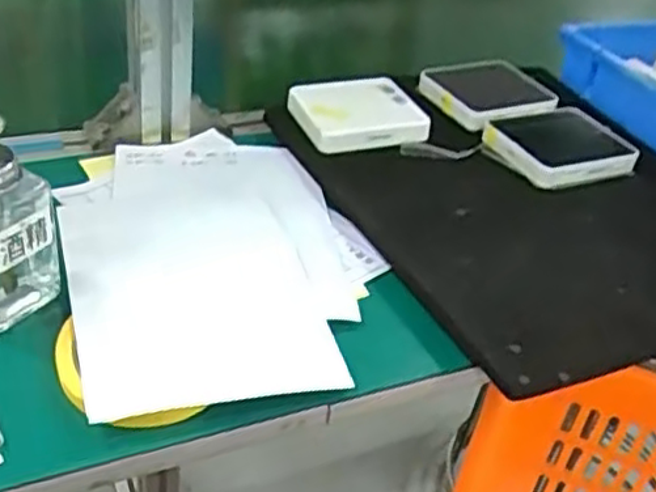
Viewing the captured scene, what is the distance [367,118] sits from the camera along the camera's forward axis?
25.05 inches

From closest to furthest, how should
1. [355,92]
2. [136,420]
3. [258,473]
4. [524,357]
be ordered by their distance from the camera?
[136,420]
[524,357]
[355,92]
[258,473]

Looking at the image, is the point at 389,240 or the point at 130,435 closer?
the point at 130,435

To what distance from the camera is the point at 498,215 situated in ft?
1.881

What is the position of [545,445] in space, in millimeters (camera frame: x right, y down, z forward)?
(231, 212, 868)

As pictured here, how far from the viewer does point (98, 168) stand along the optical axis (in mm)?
622

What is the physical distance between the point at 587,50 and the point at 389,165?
254 millimetres

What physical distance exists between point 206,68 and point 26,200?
0.279 metres

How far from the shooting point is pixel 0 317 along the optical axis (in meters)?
0.449

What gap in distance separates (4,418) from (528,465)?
645mm

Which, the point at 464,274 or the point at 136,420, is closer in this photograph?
the point at 136,420

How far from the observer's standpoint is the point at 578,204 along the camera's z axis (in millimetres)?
598

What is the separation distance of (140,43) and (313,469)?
862mm

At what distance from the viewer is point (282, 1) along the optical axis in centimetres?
99.1

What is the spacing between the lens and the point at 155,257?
20.66 inches

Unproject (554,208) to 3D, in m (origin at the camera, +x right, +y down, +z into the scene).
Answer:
(0.162, -0.027, 0.587)

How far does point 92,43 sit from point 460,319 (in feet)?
1.836

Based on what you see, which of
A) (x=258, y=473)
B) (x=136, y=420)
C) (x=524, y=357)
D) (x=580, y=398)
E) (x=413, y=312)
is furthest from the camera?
(x=258, y=473)

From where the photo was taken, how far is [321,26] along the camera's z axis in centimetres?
107.5

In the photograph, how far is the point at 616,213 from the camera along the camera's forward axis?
0.600m

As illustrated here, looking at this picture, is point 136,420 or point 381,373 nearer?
point 136,420

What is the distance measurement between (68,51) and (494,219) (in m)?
0.538

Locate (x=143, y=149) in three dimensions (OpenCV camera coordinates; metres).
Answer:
(-0.143, -0.074, 0.621)
